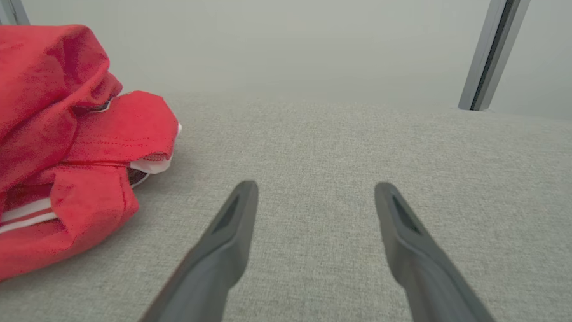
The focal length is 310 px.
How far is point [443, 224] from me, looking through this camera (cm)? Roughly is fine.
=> 20cm.
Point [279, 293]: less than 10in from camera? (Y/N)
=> Y.
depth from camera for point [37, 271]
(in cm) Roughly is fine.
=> 20cm.
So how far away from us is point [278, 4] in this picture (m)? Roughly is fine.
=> 0.62m.
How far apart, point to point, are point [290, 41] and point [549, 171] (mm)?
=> 531mm.
